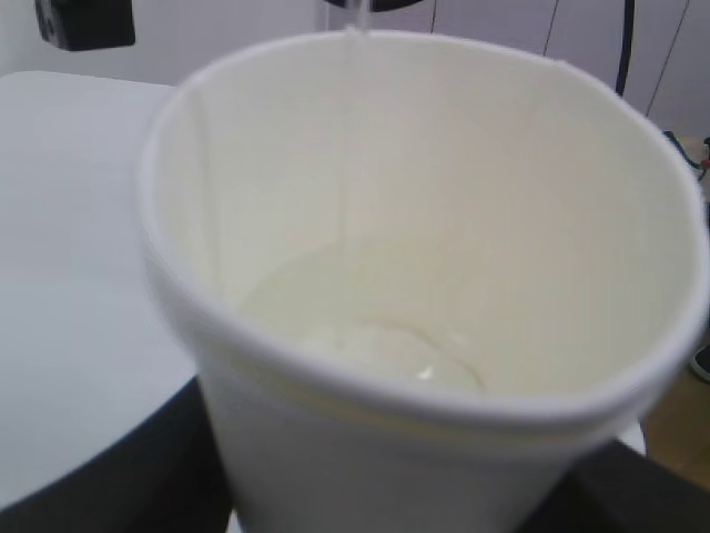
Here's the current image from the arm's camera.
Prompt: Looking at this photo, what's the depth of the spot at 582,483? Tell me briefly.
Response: The spot at 582,483 lies at roughly 70 mm from the camera.

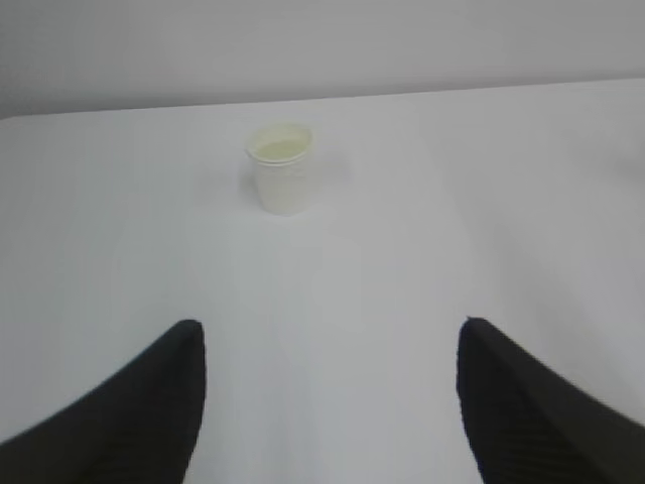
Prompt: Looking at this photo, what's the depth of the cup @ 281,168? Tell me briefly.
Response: The cup @ 281,168 lies at roughly 496 mm from the camera.

